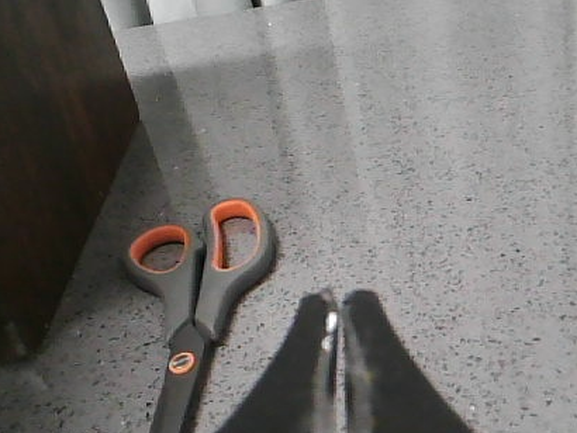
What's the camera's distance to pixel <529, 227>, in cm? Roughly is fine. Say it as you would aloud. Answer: Thirty-three centimetres.
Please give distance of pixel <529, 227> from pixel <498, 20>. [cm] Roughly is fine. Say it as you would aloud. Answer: Twenty-nine centimetres.
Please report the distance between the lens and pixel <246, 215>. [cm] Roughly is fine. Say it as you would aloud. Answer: Thirty-eight centimetres.
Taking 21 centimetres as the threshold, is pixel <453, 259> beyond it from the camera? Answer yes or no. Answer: Yes.
